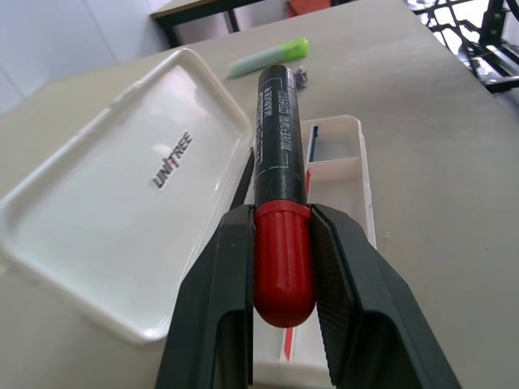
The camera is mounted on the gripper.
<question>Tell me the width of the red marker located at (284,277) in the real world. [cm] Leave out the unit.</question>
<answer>1.6</answer>
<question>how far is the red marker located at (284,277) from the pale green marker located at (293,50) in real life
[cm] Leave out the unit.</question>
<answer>40.6</answer>
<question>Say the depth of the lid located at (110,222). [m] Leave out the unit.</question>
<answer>0.147</answer>
